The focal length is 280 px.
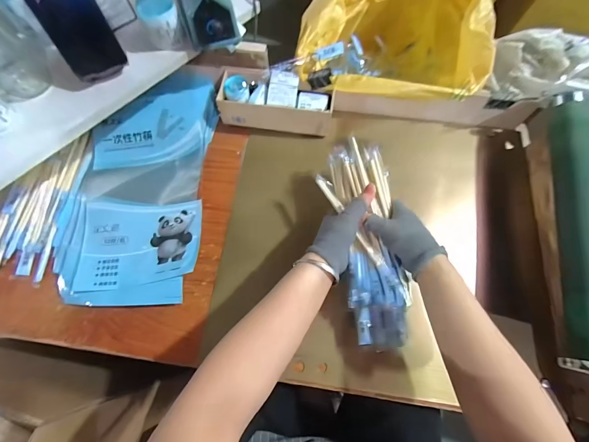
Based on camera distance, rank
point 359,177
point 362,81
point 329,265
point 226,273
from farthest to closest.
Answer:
point 362,81
point 226,273
point 359,177
point 329,265

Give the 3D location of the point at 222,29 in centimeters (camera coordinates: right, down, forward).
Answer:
(-11.3, -29.9, 44.0)

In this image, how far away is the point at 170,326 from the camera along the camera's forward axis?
43.3 centimetres

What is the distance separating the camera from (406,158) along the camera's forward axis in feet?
1.937

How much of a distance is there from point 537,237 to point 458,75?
0.338 m

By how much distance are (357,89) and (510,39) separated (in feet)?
1.575

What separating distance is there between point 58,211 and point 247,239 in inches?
13.18

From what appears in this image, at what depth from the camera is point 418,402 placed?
0.397 metres

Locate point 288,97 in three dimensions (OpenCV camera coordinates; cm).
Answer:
(-1.0, -22.6, 51.2)

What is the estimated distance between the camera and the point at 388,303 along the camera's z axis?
1.233 ft

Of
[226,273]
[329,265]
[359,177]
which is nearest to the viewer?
[329,265]

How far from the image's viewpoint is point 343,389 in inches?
15.89

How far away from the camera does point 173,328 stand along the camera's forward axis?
43.2 centimetres

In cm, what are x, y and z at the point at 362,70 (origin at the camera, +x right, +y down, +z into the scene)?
(16.1, -35.7, 66.5)

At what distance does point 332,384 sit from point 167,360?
0.250 m

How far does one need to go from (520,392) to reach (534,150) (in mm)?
457

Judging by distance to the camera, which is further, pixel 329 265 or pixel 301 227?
pixel 301 227

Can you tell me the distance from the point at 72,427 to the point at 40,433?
0.180 ft

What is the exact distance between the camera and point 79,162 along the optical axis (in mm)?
509

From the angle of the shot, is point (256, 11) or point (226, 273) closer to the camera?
point (226, 273)

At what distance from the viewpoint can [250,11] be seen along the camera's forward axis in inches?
19.76

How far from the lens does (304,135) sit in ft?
1.788

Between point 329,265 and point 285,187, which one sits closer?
point 329,265
